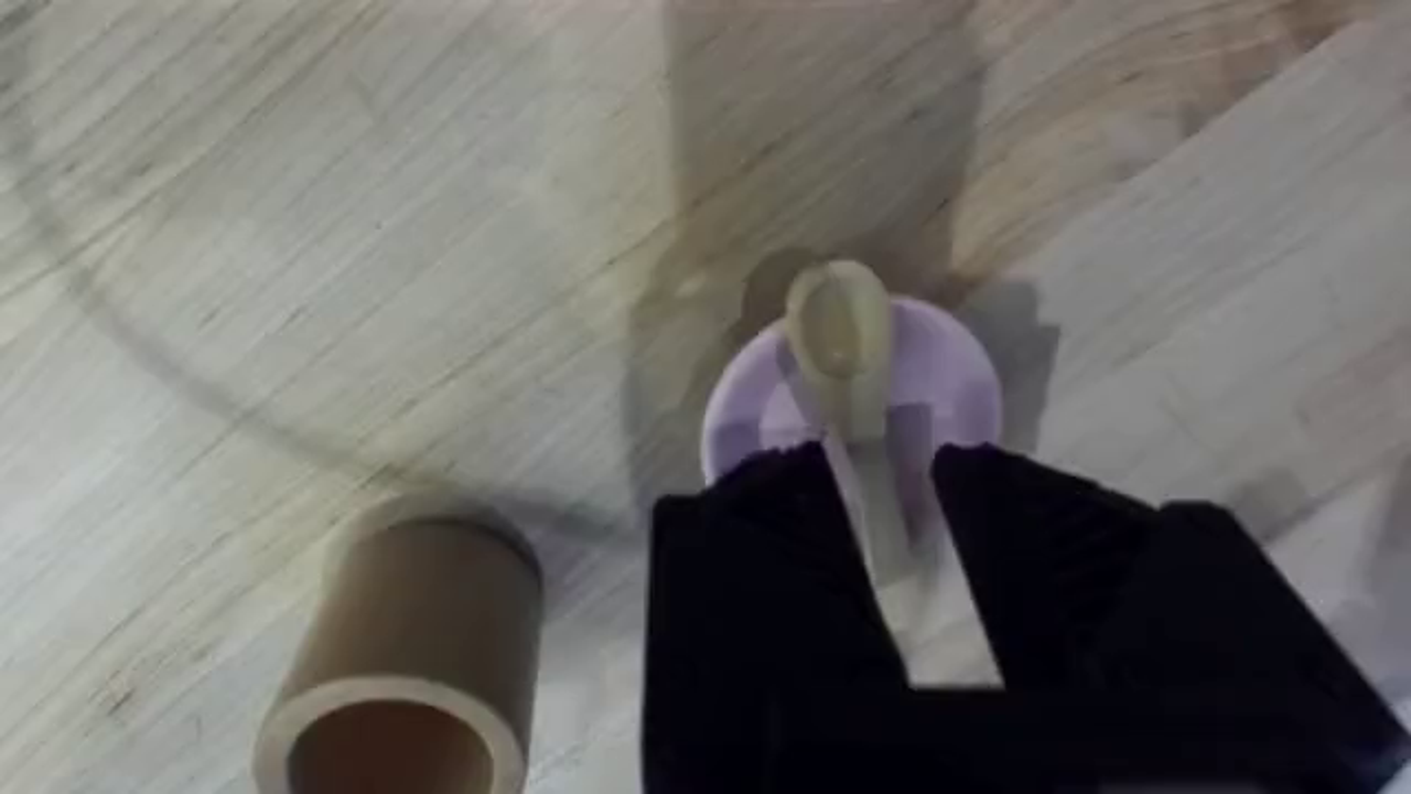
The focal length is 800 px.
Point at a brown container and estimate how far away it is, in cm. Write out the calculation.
Position in the image: (453, 706)
Endpoints: (305, 642), (535, 662)
Size in pixels = sqrt((535 - 305)**2 + (662 - 642)**2) = 231 px
Physical size ~ 5.3 cm
Distance = focal length * physical size / size in pixels = 800 * 5.3 / 231 = 18.4 cm
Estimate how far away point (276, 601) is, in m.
0.22
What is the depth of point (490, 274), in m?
0.19
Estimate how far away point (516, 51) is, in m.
0.17
